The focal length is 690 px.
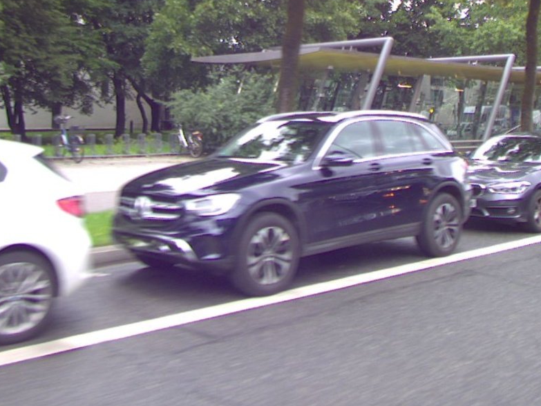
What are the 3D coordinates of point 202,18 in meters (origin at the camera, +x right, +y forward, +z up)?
(-2.68, 26.44, 7.01)

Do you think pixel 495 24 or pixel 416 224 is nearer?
pixel 416 224

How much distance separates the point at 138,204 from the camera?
250 inches

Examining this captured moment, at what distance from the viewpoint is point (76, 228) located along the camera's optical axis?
865 centimetres

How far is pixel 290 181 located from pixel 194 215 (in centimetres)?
98

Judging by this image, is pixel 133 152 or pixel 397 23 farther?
pixel 397 23

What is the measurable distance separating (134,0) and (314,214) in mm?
31223

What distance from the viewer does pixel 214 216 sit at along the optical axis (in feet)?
19.5

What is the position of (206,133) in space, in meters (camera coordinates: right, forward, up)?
(-2.09, 22.15, 2.15)

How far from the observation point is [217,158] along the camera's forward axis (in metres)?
7.19

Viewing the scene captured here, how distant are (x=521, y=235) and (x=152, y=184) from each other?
18.8 feet

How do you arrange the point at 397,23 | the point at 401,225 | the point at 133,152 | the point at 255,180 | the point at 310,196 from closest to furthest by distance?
the point at 255,180, the point at 310,196, the point at 401,225, the point at 133,152, the point at 397,23

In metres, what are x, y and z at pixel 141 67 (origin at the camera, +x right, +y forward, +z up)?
(-6.89, 35.78, 6.92)

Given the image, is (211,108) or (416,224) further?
(211,108)

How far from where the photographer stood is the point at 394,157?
24.7 feet

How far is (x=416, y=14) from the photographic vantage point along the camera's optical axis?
169 ft

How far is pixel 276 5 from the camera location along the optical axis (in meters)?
28.5

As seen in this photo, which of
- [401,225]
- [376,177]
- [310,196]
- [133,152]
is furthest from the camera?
[133,152]

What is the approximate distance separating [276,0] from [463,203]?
1976 centimetres

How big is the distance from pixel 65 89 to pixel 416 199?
28.8 meters

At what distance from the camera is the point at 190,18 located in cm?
2689

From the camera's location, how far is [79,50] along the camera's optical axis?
33.2 m

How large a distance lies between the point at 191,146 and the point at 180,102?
2523 millimetres
